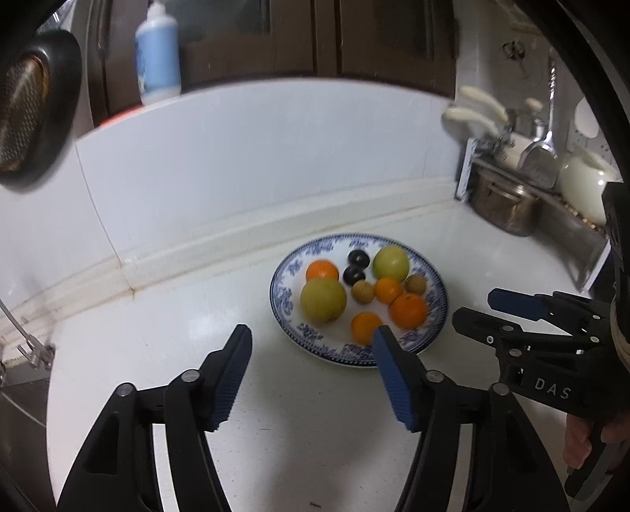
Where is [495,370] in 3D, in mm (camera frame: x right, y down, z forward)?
(203, 113, 190)

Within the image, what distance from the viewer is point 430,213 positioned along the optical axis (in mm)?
456

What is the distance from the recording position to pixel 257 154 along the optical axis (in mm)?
294

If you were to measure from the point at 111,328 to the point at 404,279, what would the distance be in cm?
40.9

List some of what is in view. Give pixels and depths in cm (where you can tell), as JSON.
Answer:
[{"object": "blue bottle", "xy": [158, 51]}, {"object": "dark strainer", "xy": [28, 110]}, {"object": "blue-and-white plate", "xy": [433, 315], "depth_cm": 24.4}, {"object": "steel pot", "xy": [508, 201], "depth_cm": 36.1}]

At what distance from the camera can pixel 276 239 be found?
372mm

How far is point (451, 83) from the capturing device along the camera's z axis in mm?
391

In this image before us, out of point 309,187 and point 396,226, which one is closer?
point 309,187

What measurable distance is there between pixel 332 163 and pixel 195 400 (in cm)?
35.9

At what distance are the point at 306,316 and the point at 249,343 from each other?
0.151m

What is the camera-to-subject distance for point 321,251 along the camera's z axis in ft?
1.129

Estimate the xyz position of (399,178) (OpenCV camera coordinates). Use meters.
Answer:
(0.171, -0.172, 0.425)

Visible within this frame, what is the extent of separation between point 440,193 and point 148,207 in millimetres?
567

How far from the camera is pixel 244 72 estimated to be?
0.856ft

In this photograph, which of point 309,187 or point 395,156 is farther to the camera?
point 395,156

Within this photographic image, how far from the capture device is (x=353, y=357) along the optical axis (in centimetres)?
21.3

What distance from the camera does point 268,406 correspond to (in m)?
0.188

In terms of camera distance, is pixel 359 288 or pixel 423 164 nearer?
pixel 359 288
